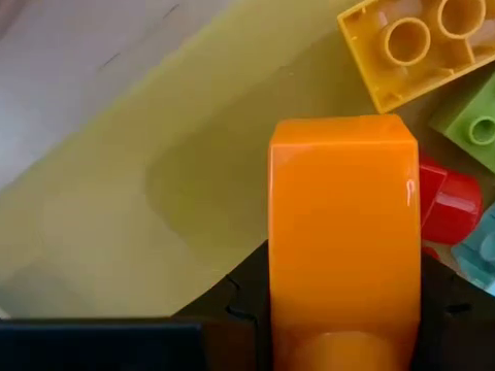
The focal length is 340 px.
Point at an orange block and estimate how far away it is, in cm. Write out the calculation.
Position in the image: (342, 160)
Edge pixels: (269, 243), (419, 243)
Span in the image = 419 − 269 = 150 px
Real span ≈ 3.1 cm
Distance from the camera = focal length × real span ÷ span in the image = 340 × 3.1 ÷ 150 = 7.0 cm
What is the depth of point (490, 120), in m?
0.107
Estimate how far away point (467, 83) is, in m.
0.114
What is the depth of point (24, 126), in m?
0.138
